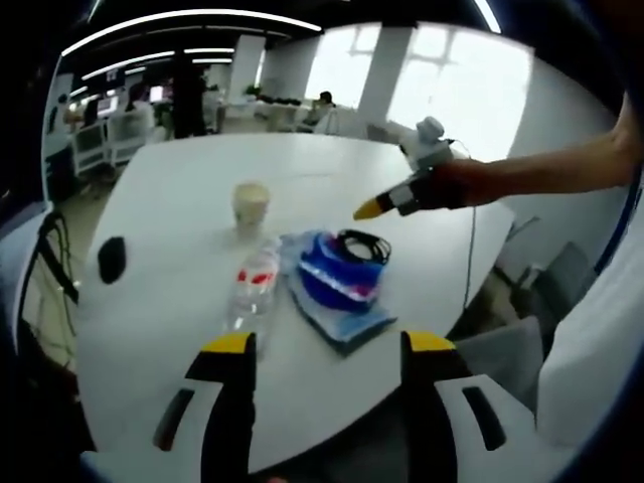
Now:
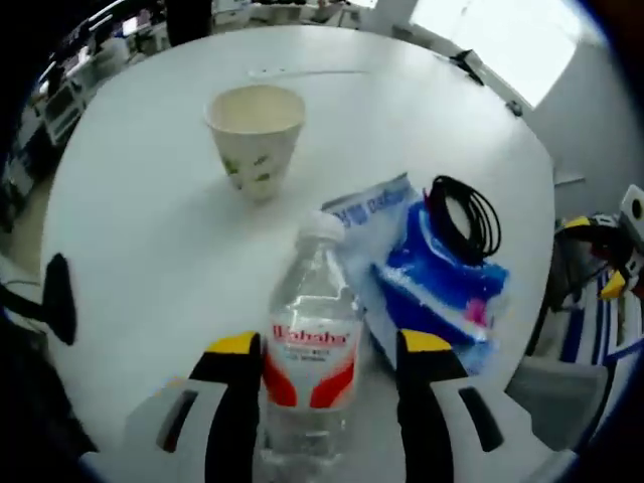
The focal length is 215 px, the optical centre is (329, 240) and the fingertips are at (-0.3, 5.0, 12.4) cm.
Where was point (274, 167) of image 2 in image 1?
[255, 219]
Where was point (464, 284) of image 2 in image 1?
[350, 273]
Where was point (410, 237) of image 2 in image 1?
[315, 250]
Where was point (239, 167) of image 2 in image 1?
[242, 217]
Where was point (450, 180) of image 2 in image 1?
[357, 232]
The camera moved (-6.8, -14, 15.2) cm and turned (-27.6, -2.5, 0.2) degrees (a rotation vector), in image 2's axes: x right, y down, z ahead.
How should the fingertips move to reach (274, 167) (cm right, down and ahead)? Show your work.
Same point in image 1: (255, 219)
Lens distortion: small
With the camera's turn undone = (255, 219) rotated by (27.6, 2.5, -0.2) degrees = (253, 101)
Parallax in y = 101 - 167 = -66 px
Pixels from centre = 101 - 240 = -139 px
Depth = (focal length · move down - pixels from centre · move ahead) / parallax = (215 · (-14) - (-139) · 15.2) / (-66) = (-3010 - (-2112.8)) / (-66) = -897.2 / (-66) = 13.6 cm
Right of the camera ≈ -3.7 cm
Down from the camera ≈ -5.0 cm
Offset = (right, down, depth) - fingertips = (-3.7, -5.0, 13.6) - (-0.3, 5.0, 12.4) = (-3.4, -10.0, 1.2) cm
Between the fingers? no
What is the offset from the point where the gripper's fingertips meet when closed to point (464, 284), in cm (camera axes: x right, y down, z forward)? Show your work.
Same point in image 1: (350, 273)
Lens distortion: large, but it has little effect on this depth
With the camera's turn undone = (350, 273) rotated by (27.6, 2.5, -0.2) degrees = (361, 166)
Parallax in y = 166 - 284 = -118 px
Pixels from centre = 166 - 240 = -74 px
Depth = (focal length · move down - pixels from centre · move ahead) / parallax = (215 · (-14) - (-74) · 15.2) / (-118) = (-3010 - (-1124.8)) / (-118) = -1885.2 / (-118) = 16.0 cm
Right of the camera ≈ 12.0 cm
Down from the camera ≈ 3.9 cm
Offset = (right, down, depth) - fingertips = (12.0, 3.9, 16.0) - (-0.3, 5.0, 12.4) = (12.3, -1.1, 3.6) cm
Between the fingers? no
